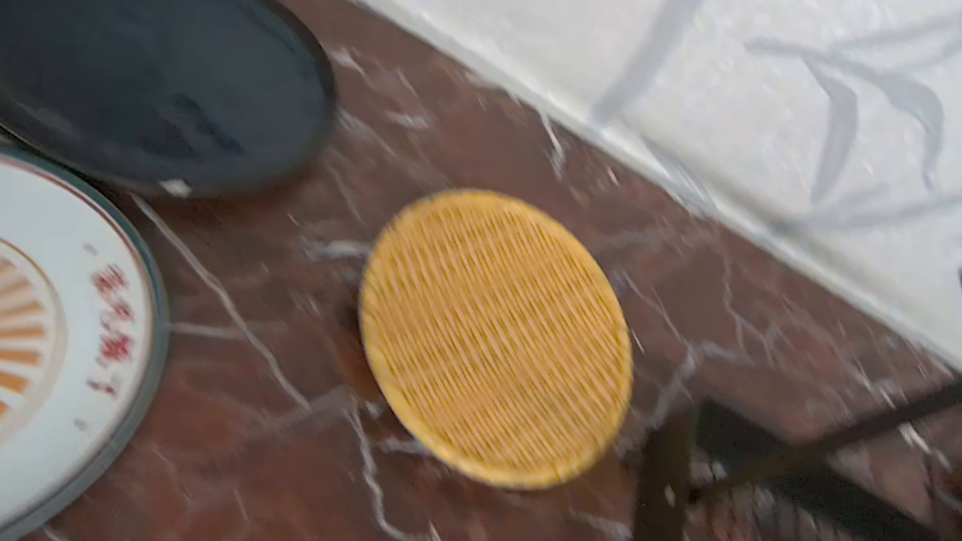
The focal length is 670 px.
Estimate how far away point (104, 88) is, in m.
0.370
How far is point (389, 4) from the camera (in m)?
0.541
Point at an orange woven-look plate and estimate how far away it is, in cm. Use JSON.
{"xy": [490, 308], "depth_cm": 42.7}
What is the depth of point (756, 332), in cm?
55.5
